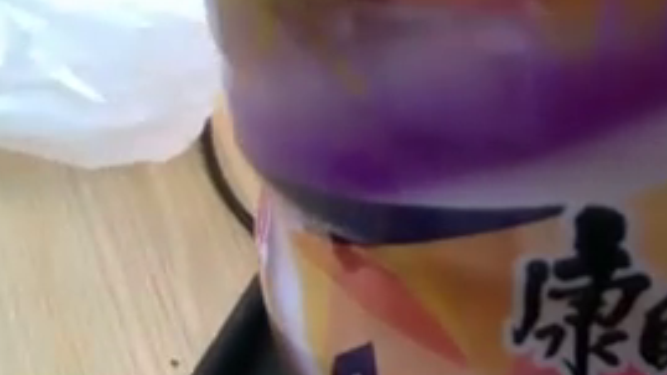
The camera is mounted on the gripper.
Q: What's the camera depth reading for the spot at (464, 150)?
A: 0.06 meters
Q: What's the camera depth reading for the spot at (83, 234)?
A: 0.26 meters
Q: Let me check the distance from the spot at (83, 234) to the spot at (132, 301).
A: 0.03 meters
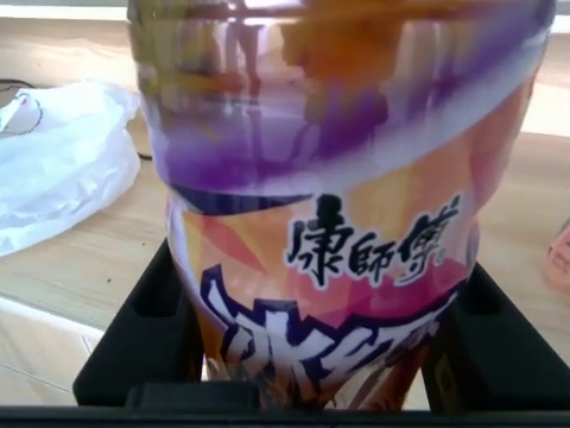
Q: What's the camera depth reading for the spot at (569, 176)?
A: 0.45 meters
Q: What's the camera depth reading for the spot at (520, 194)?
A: 0.42 meters
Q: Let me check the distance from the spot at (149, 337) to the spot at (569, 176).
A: 0.52 meters
